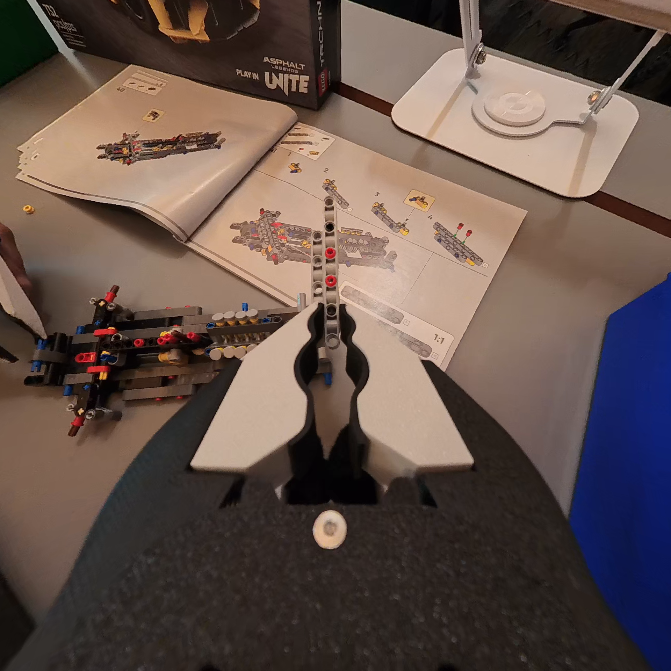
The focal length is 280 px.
**how much farther is the spot at (344, 236) compared to the spot at (254, 370)**
Approximately 0.169 meters.

**Along the viewing direction, how far away is the spot at (437, 149)?**
The spot at (437, 149) sits about 0.298 meters away.

**What depth does the camera see the spot at (110, 423) at?**
Estimated at 0.212 meters.

**Which is closer to the camera if you compare the spot at (487, 44) and the spot at (108, 222)?**
The closer one is the spot at (108, 222).

**Please tell me the depth of the spot at (633, 52) as seen from the camera.**
Its depth is about 1.301 meters.

**What is the true 3D distance from the spot at (110, 423) to the spot at (108, 222)?**
Approximately 0.201 meters.

